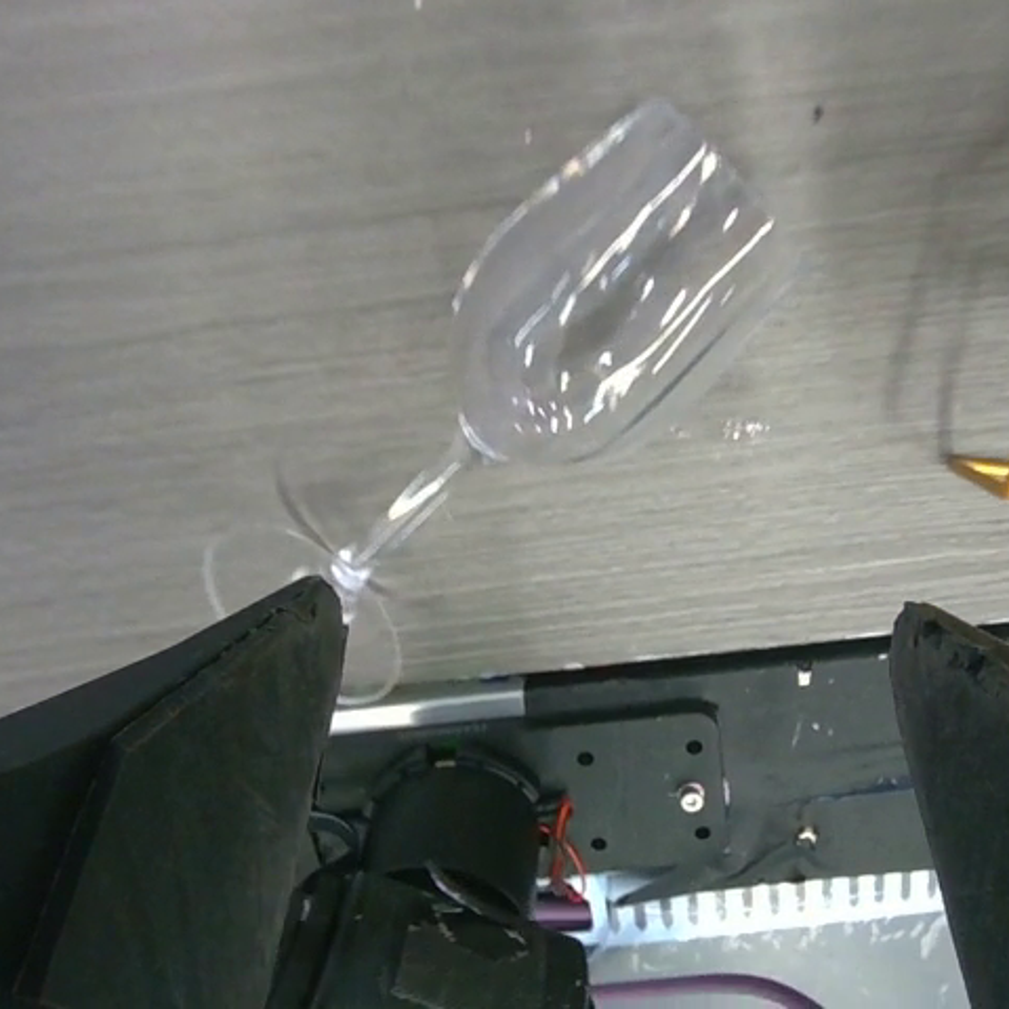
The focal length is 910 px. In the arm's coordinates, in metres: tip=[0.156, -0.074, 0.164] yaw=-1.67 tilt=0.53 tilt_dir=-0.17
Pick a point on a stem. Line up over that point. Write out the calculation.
Stem: pixel (417, 503)
Going straight down, the gripper lands at: (605, 404)
Error right in the image ≈ -0.064 m
Error up in the image ≈ -0.034 m
Image right, in the arm's axes = (cos(yaw), sin(yaw)) = (cos(-1.67), sin(-1.67)) = (-0.099, -0.995)
Image up, in the arm's axes = (-sin(yaw), cos(yaw)) = (0.995, -0.099)
Move = error right × image right + error up × image up = -0.064 × (-0.099, -0.995) + (-0.034) × (0.995, -0.099) = (-0.027, 0.067) m
Target = tip + move = (0.156, -0.074) + (-0.027, 0.067) = (0.129, -0.007) m
Length of the move = √((-0.027)² + 0.067²) = 0.072 m
Lined up already (within 0.02 m)? 0.072 ≥ 0.02, so no
